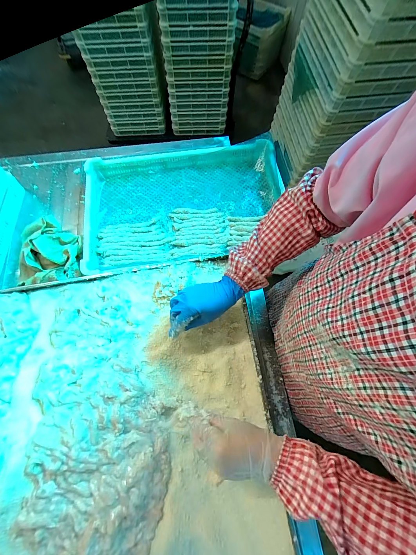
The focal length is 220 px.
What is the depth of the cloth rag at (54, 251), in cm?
59.2
